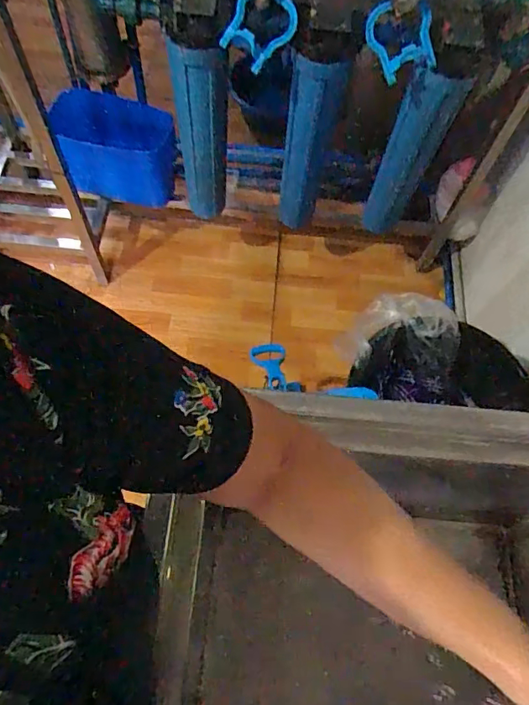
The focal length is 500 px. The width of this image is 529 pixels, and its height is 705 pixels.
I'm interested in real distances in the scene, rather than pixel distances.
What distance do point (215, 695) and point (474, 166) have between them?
4.411 feet

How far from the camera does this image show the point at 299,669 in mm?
756

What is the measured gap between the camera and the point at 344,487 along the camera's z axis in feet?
1.08

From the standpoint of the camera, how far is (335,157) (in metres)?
1.35

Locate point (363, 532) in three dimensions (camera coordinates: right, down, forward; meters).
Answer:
(0.064, 0.117, 0.322)

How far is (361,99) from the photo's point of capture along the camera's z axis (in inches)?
45.16

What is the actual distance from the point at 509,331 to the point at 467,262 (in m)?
0.37

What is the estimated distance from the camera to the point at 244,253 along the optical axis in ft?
5.37

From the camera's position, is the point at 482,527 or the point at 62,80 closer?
the point at 482,527

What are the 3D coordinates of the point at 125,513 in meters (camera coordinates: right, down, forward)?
(-0.082, 0.094, 0.291)

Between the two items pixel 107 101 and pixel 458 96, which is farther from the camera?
pixel 107 101

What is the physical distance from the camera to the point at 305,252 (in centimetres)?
164.4

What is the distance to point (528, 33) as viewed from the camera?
3.370ft

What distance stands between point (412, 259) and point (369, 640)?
3.873ft

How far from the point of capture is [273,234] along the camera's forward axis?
65.22 inches

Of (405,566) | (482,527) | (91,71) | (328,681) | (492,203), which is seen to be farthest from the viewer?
(492,203)

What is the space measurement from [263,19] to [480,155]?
0.71m

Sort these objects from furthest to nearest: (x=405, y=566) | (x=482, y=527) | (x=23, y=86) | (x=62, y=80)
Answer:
(x=62, y=80) → (x=23, y=86) → (x=482, y=527) → (x=405, y=566)

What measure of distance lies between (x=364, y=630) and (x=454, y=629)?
52.3 cm

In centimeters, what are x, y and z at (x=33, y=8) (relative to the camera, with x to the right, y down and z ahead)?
(-96.1, -142.9, 206.4)

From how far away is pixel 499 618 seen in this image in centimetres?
30.7

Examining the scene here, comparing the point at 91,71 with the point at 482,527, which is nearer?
the point at 482,527

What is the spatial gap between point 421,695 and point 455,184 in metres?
1.24
